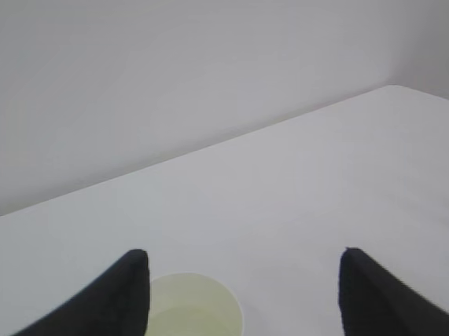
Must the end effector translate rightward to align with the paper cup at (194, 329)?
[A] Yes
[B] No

B

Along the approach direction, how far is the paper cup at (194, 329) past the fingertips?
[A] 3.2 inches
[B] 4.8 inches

B

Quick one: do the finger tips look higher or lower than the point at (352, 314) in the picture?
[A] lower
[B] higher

B

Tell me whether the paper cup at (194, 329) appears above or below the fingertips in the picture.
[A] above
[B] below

B

